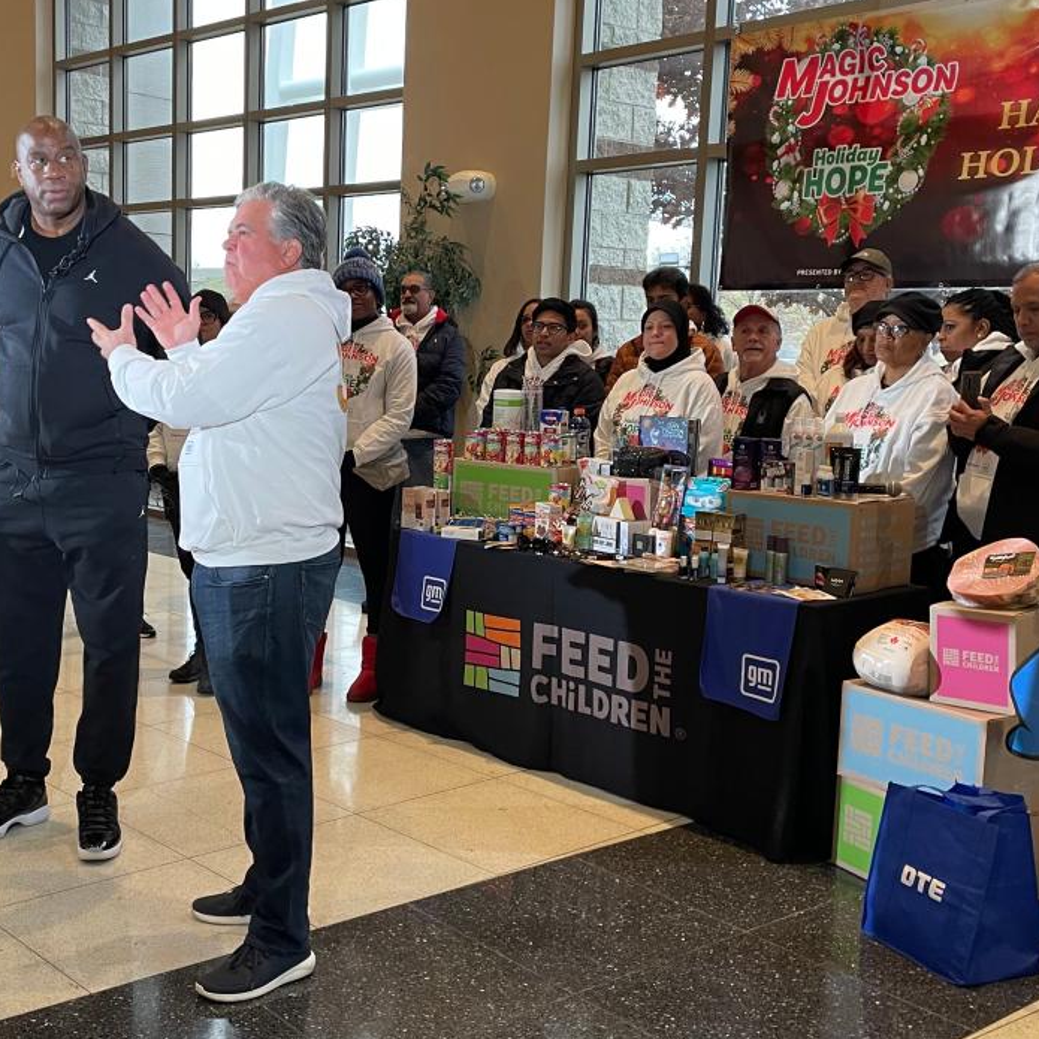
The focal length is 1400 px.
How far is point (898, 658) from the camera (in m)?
3.305
